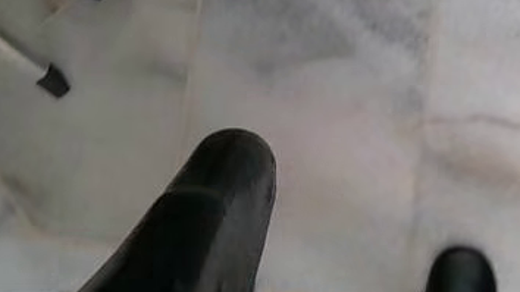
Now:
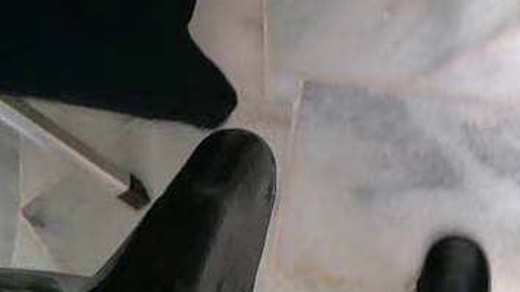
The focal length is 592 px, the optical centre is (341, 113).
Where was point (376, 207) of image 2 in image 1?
[276, 79]
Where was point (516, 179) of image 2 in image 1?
[404, 44]
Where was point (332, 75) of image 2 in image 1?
out of view
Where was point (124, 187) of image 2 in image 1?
[42, 73]
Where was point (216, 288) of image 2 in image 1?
on the gripper
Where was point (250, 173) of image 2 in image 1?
on the gripper
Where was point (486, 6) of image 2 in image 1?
out of view
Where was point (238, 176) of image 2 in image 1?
on the gripper
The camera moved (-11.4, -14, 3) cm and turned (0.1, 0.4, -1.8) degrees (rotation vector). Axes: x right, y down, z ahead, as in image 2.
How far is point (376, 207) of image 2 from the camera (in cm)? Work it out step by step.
Same point in image 1: (276, 79)
Lens distortion: small
Corrected for the turn = (276, 79) rotated by (-0.1, -0.4, 1.8) degrees = (273, 78)
Shift in y = 78 - 207 = -129 px
Pixels from centre = 78 - 113 = -35 px
Depth = (focal length × move down - pixels from centre × move ahead) / shift = (592 × (-14) - (-35) × 3) / (-129) = (-8288 - (-105)) / (-129) = -8183 / (-129) = 63.4 cm
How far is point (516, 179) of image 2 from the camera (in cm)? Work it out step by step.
Same point in image 1: (404, 44)
Lens distortion: small
Corrected for the turn = (404, 44) rotated by (-0.1, -0.4, 1.8) degrees = (402, 47)
Shift in y = 47 - 179 = -132 px
Pixels from centre = 47 - 113 = -66 px
Depth = (focal length × move down - pixels from centre × move ahead) / shift = (592 × (-14) - (-66) × 3) / (-132) = (-8288 - (-198)) / (-132) = -8090 / (-132) = 61.3 cm
